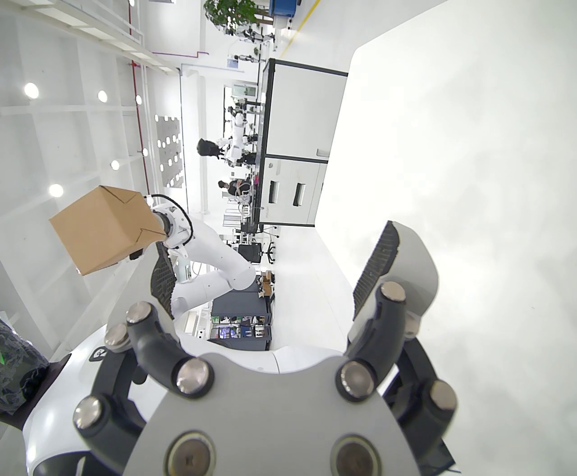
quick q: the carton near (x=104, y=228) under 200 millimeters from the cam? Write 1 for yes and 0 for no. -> 0
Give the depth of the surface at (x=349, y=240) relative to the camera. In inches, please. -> 23.9 inches
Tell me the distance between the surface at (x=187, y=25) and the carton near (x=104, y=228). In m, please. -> 8.325 meters
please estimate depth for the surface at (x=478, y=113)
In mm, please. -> 272 millimeters
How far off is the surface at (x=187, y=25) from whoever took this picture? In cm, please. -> 578.2 centimeters
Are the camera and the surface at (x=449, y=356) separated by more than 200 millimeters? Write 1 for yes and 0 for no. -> 1
